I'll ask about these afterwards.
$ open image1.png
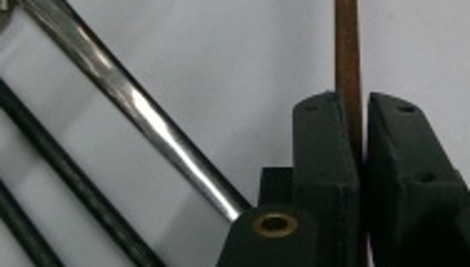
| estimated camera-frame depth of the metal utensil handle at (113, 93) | 5.7 inches. |
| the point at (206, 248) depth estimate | 5.1 inches. |
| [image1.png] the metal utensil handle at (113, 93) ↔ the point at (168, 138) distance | 0.8 inches. |
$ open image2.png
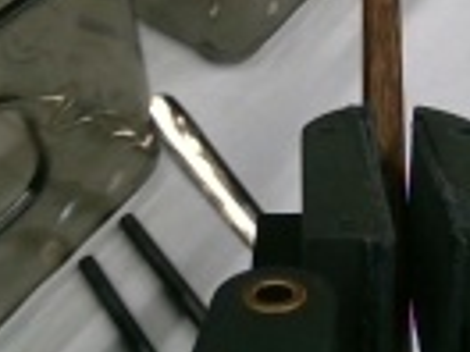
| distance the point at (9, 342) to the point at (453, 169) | 5.0 inches. |
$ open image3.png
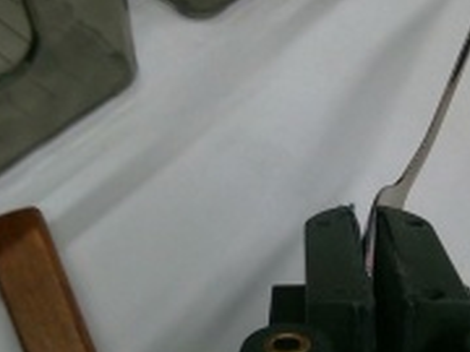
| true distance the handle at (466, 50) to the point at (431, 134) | 1.9 inches. |
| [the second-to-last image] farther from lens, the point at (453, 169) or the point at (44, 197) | The point at (44, 197). |
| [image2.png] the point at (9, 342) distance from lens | 7.2 inches. |
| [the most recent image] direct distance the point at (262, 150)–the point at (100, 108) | 2.2 inches. |
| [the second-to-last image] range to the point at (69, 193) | 6.9 inches. |
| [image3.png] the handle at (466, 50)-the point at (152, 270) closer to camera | The point at (152, 270). |
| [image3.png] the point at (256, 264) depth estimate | 6.5 inches. |
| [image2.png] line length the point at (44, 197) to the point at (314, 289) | 4.2 inches. |
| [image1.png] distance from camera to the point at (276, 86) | 5.7 inches. |
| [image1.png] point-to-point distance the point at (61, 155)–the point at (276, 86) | 2.2 inches. |
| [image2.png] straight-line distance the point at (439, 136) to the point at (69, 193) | 4.0 inches. |
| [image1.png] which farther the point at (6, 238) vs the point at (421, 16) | The point at (421, 16). |
